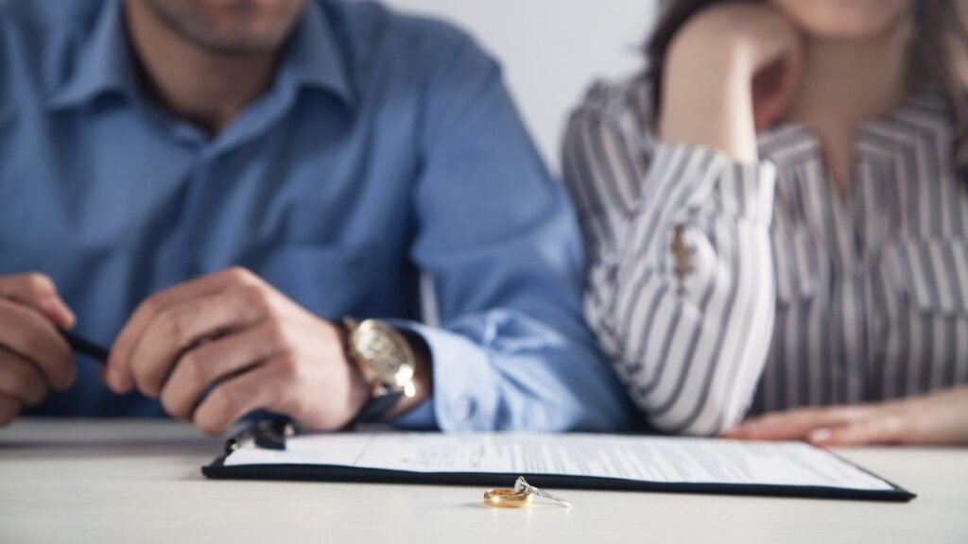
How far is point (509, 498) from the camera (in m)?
0.891
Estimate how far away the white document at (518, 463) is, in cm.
100.0
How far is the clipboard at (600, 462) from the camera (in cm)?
93.8
